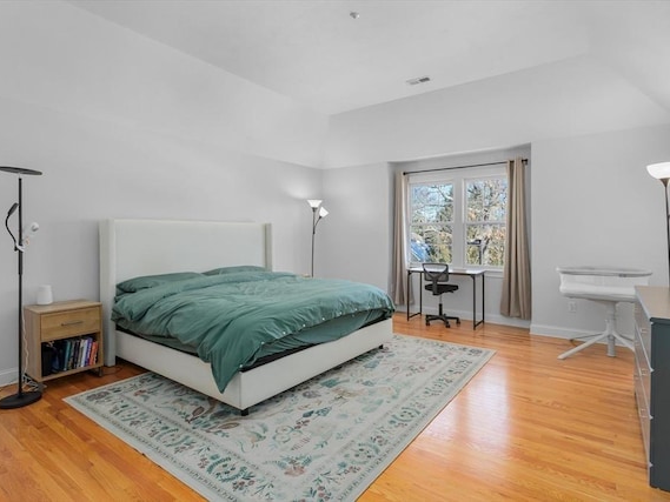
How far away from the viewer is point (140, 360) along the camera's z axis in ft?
10.9

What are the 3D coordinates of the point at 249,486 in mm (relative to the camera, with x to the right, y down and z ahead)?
(-421, 1161, 1858)

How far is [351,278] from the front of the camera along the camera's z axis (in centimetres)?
628

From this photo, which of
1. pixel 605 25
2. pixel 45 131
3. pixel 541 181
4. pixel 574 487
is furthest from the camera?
pixel 541 181

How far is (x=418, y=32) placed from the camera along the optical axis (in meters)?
3.04

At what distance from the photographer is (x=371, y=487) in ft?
6.02

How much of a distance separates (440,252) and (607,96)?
285 cm

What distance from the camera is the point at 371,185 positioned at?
601 cm

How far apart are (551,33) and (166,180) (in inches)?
161

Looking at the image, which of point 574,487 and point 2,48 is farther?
point 2,48

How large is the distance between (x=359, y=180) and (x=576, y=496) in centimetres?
505

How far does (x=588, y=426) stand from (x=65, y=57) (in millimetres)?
4699

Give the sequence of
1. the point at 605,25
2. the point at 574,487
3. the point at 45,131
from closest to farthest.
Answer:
the point at 574,487 < the point at 605,25 < the point at 45,131

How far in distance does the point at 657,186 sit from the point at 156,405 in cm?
510

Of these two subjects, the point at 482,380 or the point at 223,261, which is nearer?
the point at 482,380

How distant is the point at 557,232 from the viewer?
434cm

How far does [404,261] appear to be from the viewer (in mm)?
5831

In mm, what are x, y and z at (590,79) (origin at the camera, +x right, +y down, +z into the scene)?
(2521, -1694, 3574)

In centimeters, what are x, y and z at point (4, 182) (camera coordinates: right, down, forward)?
(-272, -56, 319)

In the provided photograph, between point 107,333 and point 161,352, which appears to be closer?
point 161,352

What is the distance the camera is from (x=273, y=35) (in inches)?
123

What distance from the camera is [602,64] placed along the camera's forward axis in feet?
11.1

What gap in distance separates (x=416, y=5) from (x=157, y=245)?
133 inches
